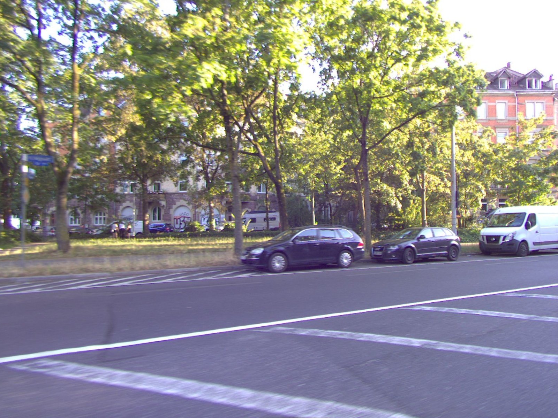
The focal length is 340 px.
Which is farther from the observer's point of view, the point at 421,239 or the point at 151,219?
the point at 151,219

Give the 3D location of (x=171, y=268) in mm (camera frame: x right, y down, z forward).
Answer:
(-3441, 1845, 11239)

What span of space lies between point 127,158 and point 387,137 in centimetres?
1419

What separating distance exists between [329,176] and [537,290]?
70.3 feet

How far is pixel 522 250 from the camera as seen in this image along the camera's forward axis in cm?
1660

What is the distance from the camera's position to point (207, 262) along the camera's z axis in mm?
11941

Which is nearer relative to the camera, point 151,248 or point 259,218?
point 151,248

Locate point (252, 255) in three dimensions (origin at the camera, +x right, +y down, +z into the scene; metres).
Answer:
(-0.82, 1.42, 10.87)

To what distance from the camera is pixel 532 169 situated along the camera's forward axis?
1771cm

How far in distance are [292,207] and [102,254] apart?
95.4 ft

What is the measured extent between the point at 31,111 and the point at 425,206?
84.0 feet

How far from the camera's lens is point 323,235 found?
38.8 feet

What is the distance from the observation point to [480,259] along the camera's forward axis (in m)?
12.8

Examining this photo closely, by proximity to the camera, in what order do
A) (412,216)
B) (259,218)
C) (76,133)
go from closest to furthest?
(76,133), (412,216), (259,218)

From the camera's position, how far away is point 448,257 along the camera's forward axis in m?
14.1

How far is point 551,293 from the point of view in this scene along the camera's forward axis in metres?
6.32

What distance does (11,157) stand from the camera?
2716cm

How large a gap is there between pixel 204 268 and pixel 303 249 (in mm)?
3261

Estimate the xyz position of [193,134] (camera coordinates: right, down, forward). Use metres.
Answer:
(-5.59, -4.74, 23.06)

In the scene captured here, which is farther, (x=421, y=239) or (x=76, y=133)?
(x=76, y=133)

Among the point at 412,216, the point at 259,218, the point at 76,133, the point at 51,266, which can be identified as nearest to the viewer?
the point at 51,266

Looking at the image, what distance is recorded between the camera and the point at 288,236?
11.1 metres

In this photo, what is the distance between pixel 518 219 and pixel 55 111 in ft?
70.7
